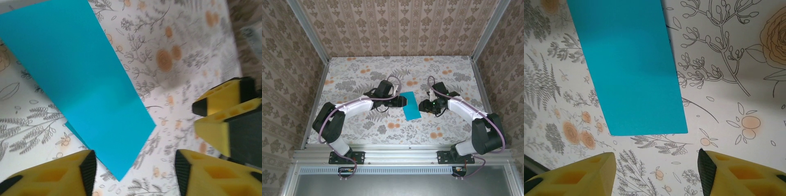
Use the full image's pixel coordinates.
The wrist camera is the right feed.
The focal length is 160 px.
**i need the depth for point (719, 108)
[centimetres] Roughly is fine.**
13 centimetres

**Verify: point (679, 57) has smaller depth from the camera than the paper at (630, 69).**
yes

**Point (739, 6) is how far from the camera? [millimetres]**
109 millimetres

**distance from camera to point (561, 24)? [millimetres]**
201 millimetres

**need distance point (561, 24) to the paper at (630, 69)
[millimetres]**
121 millimetres

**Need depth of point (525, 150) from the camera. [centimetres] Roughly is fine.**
38 centimetres

